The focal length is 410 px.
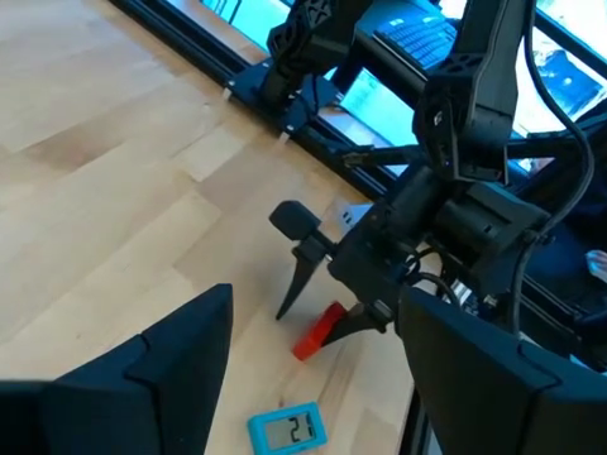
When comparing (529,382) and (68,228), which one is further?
(68,228)

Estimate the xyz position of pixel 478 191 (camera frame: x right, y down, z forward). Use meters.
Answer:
(0.136, -0.028, 0.329)

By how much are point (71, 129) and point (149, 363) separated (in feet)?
1.48

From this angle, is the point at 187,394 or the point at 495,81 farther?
the point at 495,81

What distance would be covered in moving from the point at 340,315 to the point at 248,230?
143mm

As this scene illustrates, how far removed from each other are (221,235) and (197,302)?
361 millimetres

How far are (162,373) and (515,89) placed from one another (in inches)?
14.23

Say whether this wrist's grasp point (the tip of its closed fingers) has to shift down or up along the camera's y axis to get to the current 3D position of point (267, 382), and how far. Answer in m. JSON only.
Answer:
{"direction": "down", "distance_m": 0.121}

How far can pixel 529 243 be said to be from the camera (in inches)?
12.18

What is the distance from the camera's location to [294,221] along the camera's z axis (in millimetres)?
382

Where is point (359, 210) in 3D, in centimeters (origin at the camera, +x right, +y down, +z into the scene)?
(7.4, -2.3, 55.6)

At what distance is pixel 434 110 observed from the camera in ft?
1.10

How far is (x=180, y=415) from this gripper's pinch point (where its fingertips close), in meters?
0.05

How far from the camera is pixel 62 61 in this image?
0.48m

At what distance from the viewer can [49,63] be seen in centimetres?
46.9

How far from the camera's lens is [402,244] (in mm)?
348

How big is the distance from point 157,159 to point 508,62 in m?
0.36

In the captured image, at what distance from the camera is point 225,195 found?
48.4cm

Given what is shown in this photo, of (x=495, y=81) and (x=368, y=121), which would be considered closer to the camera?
(x=495, y=81)

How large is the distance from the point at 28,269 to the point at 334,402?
29.8cm

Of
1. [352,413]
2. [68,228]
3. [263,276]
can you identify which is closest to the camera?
[68,228]

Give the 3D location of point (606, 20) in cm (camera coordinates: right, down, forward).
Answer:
(201.8, -138.2, 286.7)

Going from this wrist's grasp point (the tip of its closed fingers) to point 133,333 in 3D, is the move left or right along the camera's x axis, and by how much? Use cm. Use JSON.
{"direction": "left", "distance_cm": 14.7}

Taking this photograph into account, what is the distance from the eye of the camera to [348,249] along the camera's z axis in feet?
1.11

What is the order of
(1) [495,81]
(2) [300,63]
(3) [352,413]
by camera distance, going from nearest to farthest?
1. (1) [495,81]
2. (3) [352,413]
3. (2) [300,63]

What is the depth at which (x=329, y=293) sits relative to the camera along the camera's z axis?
47.3 centimetres

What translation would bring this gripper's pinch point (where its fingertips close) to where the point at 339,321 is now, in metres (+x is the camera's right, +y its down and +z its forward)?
(0.031, 0.071, 0.291)
